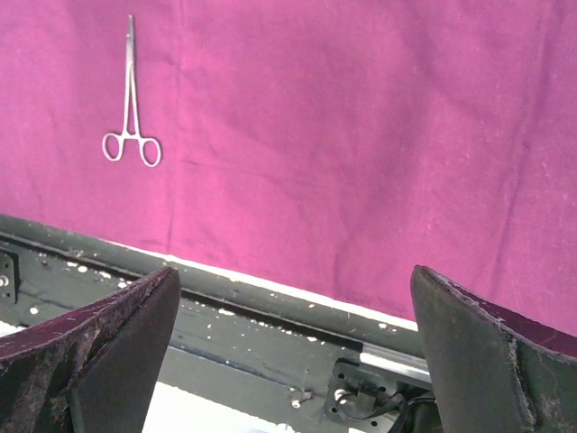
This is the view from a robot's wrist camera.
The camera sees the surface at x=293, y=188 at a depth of 356 millimeters.
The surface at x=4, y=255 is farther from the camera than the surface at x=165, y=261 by 64 millimeters.
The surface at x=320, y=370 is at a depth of 390 millimeters.
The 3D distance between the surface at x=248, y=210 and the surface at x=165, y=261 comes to 122 millimeters.
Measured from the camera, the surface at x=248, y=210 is 376 millimeters away.
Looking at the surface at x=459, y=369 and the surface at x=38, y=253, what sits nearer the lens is the surface at x=459, y=369.
